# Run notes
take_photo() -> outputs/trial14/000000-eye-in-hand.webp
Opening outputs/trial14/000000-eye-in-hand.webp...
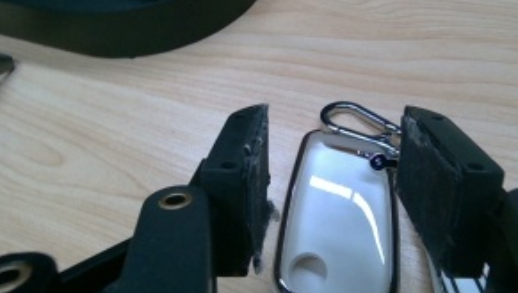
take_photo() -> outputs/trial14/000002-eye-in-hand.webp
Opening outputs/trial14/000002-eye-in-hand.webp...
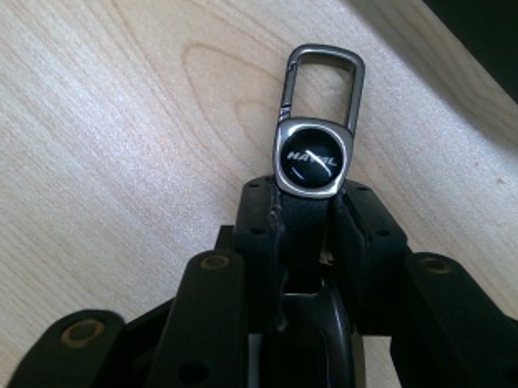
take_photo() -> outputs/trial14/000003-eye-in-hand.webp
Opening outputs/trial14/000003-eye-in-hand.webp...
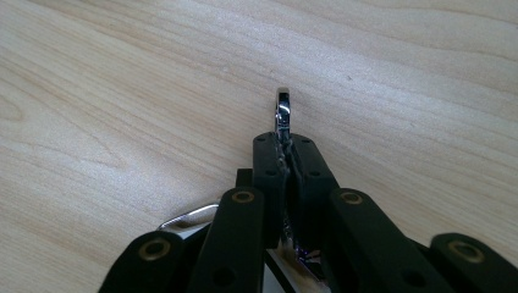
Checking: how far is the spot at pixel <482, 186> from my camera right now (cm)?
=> Looks like 11 cm.
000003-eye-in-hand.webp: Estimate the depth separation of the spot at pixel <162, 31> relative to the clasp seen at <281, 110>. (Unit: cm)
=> Around 3 cm, I think.
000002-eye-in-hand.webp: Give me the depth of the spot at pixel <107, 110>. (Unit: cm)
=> That's 11 cm.
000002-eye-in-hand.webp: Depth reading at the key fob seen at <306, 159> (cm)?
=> Looks like 8 cm.
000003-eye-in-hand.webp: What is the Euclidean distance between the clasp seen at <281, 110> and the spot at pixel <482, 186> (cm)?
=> Best guess: 10 cm.
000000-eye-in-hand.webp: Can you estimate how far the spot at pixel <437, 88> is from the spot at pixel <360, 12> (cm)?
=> 7 cm
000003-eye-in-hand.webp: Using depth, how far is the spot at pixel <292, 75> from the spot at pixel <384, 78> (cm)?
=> My estimate is 4 cm.
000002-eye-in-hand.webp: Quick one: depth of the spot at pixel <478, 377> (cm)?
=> I'd say 4 cm.
